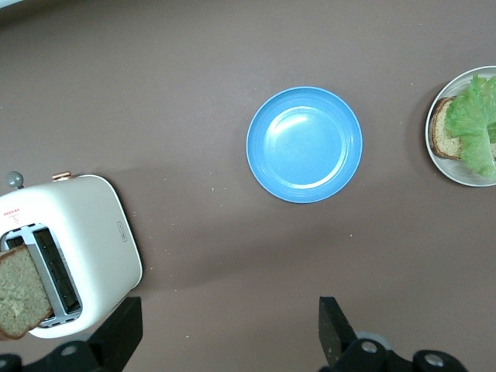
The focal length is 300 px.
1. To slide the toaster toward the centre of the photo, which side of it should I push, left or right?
Left
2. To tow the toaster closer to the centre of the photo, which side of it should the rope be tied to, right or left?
Right
